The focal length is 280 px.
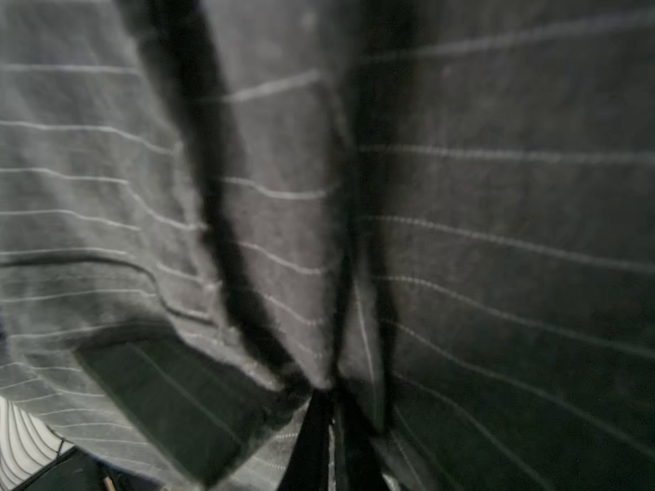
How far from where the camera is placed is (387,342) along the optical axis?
0.083 m

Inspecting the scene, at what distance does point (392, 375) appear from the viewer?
0.086 m

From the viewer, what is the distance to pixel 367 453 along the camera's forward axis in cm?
6.9

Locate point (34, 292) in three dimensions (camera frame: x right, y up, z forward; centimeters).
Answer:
(-10.3, -1.6, 9.8)

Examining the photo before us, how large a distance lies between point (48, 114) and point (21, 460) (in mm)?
756

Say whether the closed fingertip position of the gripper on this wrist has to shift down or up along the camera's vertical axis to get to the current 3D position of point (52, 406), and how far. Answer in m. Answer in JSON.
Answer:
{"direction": "down", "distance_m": 0.026}

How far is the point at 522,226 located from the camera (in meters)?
0.046

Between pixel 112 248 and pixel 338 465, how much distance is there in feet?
0.298

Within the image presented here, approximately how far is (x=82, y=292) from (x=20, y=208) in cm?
3.0

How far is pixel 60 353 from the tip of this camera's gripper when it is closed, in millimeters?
103

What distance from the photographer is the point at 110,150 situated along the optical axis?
66mm

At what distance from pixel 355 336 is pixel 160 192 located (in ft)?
0.204

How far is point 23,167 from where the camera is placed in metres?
0.079

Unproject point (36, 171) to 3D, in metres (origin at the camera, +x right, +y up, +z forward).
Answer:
(-0.083, 0.020, 0.079)

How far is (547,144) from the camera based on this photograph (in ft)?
0.132

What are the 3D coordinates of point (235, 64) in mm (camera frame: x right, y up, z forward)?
(-15, 27, 44)

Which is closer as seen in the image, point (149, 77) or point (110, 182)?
point (149, 77)

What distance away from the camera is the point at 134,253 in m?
0.086

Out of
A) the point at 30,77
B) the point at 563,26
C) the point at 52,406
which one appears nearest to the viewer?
the point at 563,26

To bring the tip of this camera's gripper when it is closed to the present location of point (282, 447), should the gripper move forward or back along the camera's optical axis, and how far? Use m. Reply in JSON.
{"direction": "forward", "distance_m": 0.027}

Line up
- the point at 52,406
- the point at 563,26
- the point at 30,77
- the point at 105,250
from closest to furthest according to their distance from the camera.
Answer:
the point at 563,26 → the point at 30,77 → the point at 105,250 → the point at 52,406

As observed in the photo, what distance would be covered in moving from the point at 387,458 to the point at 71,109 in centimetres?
12.4

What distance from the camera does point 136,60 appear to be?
1.87 inches

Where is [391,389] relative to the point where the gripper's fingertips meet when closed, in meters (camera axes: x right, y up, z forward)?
(0.020, 0.007, -0.009)

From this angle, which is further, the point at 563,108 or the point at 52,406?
the point at 52,406

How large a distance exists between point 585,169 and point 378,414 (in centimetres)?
7.8

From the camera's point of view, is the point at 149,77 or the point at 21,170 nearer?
the point at 149,77
